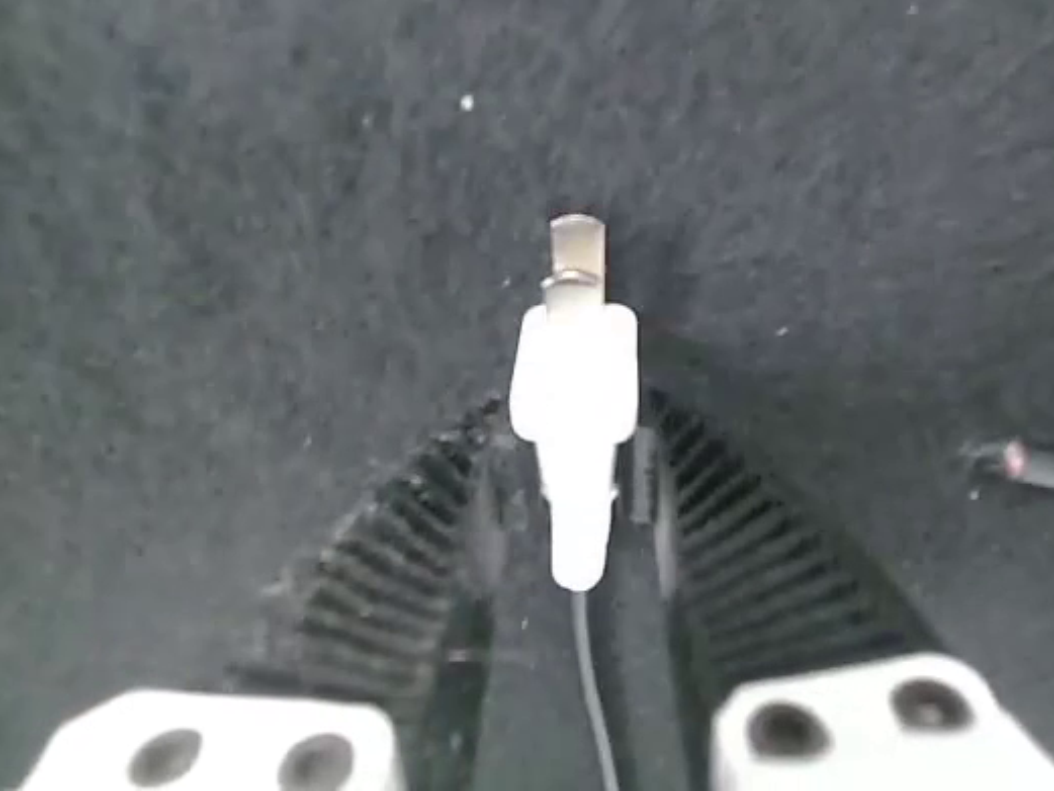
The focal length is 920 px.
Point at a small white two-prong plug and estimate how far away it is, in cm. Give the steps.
Pixel: (577, 377)
Endpoints: (510, 403), (638, 403)
Span in pixels = 638 - 510 = 128 px
True span ≈ 1.6 cm
Depth = focal length · true span / span in pixels = 920 · 1.6 / 128 = 11.5 cm
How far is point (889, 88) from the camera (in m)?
0.106
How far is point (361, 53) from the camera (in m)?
0.105
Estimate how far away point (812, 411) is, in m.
0.123
